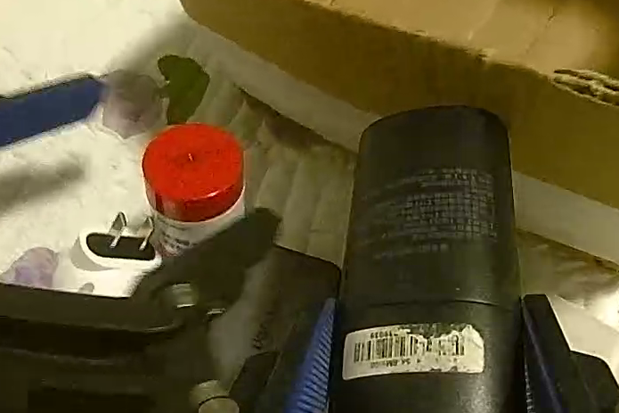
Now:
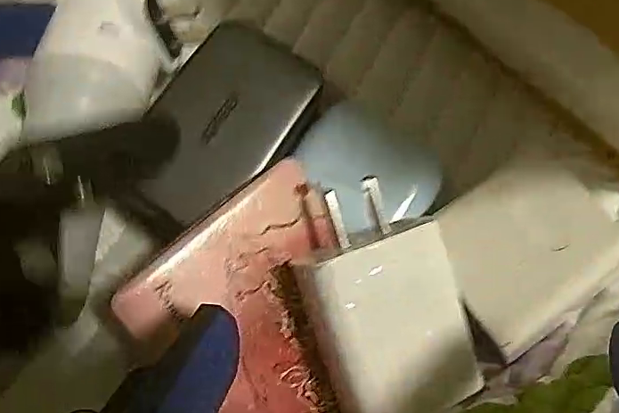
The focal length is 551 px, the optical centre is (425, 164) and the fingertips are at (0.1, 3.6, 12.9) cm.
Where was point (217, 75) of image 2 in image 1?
[252, 292]
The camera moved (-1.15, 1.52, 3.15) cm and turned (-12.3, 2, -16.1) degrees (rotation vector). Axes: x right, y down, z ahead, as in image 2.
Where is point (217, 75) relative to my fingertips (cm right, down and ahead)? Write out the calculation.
Same point in image 1: (252, 292)
Lens distortion: too large to triangulate
Depth ≈ 15.8 cm
Right of the camera ≈ -6.3 cm
Down from the camera ≈ -2.7 cm
From the fingertips = (right, down, depth) - fingertips = (-6.3, -2.7, 15.8) - (0.1, 3.6, 12.9) = (-6.4, -6.3, 2.9) cm
Would closing now pinch that exact spot? no
